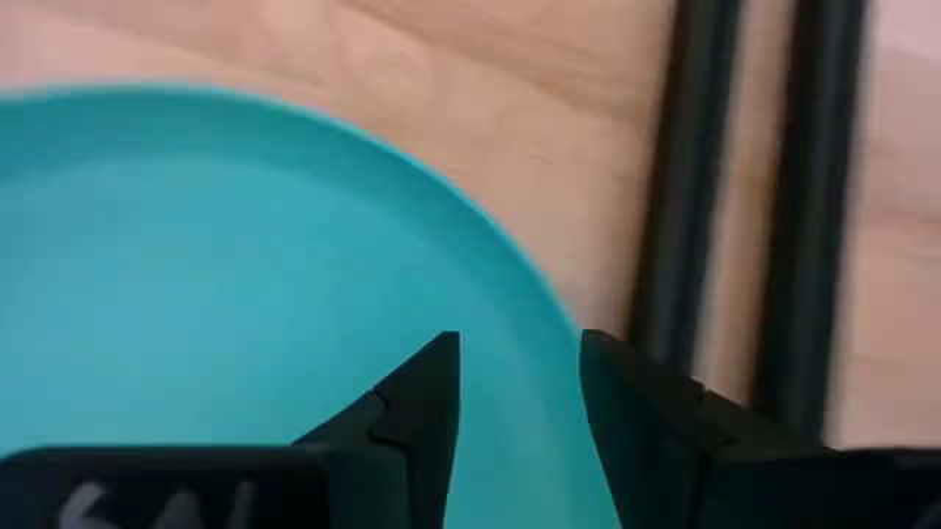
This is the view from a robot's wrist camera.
The TCP must translate sideways to align with the blue bowl located at <246, 256>, by 85 millimeters to the left.
The up/down offset of the blue bowl located at <246, 256> from the tool axis, in the tool frame, is 4 millimeters up.
The distance between the lens and the blue bowl located at <246, 256> is 156 millimeters.
